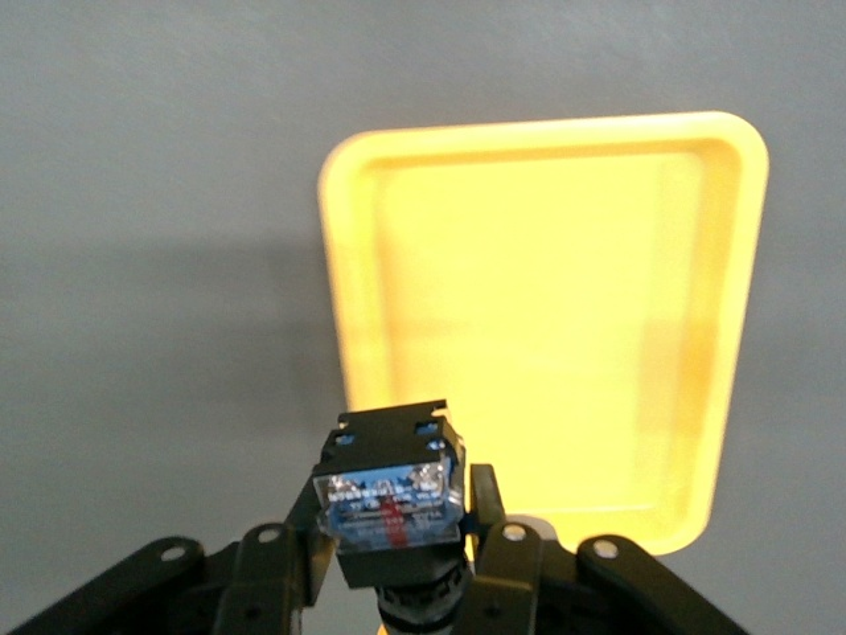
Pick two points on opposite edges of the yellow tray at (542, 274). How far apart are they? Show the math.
True size: about 26.8 cm
Edge pixels: (341, 351), (740, 330)
Size in pixels = sqrt((740 - 341)^2 + (351 - 330)^2) = 400 px
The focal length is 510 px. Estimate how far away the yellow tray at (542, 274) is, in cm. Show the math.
Depth = focal length * true size / size in pixels = 510 * 26.8 / 400 = 34.2 cm
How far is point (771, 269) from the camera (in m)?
0.35
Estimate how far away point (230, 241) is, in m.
0.36
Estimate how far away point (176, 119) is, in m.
0.33
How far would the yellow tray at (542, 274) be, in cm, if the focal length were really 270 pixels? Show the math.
Depth = focal length * true size / size in pixels = 270 * 26.8 / 400 = 18.1 cm
